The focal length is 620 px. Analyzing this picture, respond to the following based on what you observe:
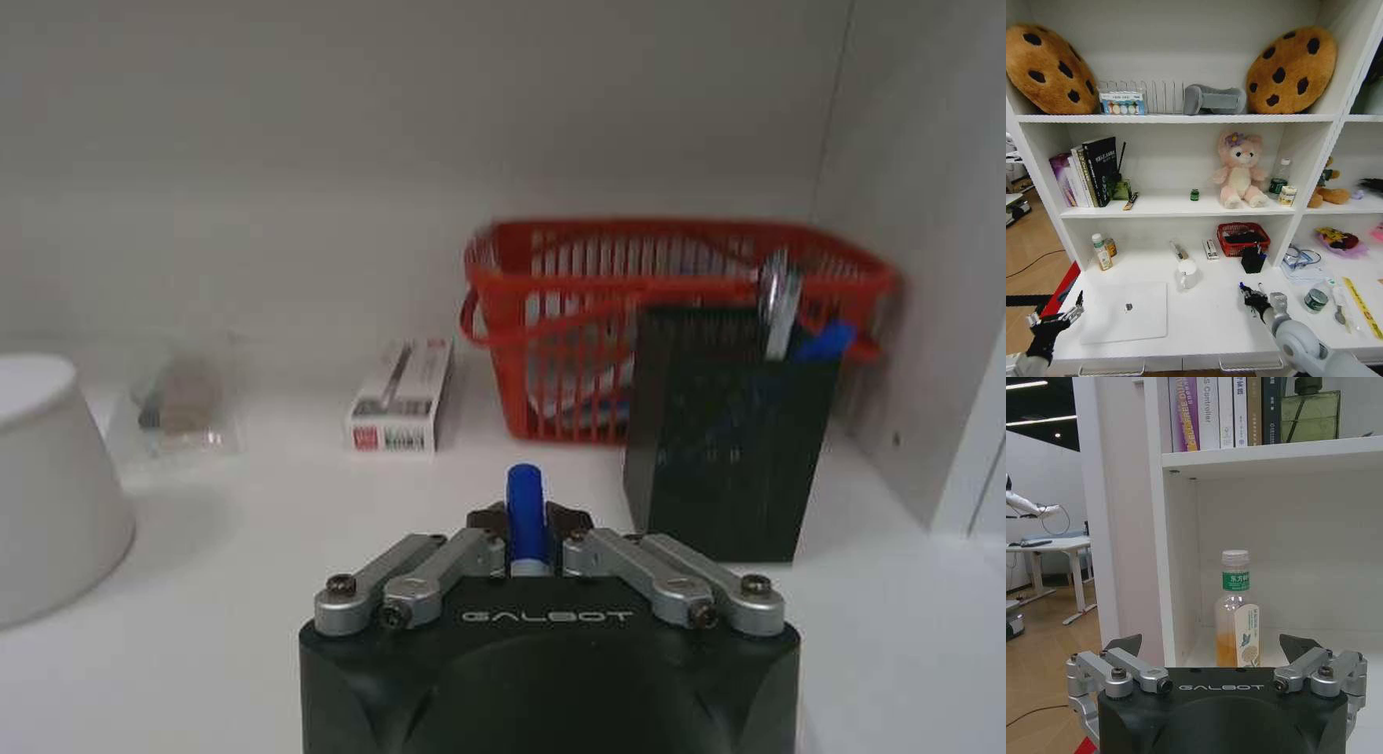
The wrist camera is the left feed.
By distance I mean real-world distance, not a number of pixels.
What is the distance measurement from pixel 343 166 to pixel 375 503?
0.289m

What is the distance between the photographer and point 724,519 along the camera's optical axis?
0.286 meters

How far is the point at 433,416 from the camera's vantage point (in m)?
0.389

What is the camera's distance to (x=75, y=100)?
0.493m

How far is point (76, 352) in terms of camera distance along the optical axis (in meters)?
0.545

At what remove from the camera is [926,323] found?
32.7 centimetres

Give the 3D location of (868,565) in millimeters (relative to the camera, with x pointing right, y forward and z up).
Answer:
(176, 297, -91)

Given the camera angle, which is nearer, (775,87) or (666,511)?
(666,511)

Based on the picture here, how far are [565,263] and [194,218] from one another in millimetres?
319

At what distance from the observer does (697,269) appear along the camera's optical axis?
496mm

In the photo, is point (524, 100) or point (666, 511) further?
point (524, 100)

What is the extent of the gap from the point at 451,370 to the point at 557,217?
14.9 centimetres

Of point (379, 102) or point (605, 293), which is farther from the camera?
point (379, 102)

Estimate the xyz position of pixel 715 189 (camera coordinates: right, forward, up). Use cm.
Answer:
(16.5, 48.0, 14.5)

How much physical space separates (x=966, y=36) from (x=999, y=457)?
205 millimetres

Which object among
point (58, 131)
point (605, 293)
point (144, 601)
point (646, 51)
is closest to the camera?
point (144, 601)

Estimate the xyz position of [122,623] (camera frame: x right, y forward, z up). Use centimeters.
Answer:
(-16.6, 26.6, -10.8)

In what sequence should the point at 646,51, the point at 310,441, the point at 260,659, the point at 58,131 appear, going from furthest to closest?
1. the point at 58,131
2. the point at 646,51
3. the point at 310,441
4. the point at 260,659

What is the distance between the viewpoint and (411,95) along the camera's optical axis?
18.50 inches

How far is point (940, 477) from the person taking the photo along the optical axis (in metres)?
0.310

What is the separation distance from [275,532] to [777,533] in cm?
24.9

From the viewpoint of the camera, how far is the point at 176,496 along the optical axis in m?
0.350

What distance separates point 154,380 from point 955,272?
51.2cm
